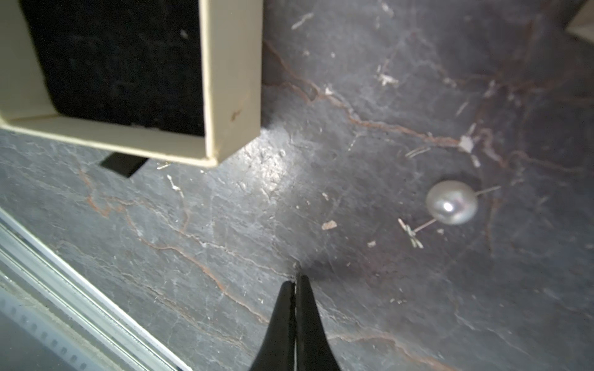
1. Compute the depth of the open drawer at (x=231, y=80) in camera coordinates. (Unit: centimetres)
5.3
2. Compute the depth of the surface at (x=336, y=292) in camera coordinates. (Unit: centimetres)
10.1
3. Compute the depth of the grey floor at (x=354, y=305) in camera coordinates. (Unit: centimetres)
10.1
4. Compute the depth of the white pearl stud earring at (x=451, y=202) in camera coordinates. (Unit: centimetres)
6.5
